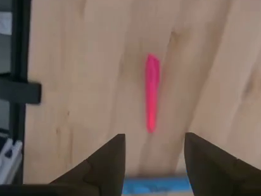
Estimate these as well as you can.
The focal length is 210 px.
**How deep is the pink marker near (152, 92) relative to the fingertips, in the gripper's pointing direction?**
Along where the gripper points, the separation between its tips and the pink marker near (152, 92) is 119 millimeters.

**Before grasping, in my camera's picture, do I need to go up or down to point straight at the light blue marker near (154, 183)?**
In the wrist camera image, pointing straight at the light blue marker near (154, 183) requires the gripper to move down.

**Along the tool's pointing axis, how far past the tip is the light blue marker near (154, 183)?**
Counting only the direction the gripper points, the light blue marker near (154, 183) is ahead of the jaw tips by 107 millimeters.

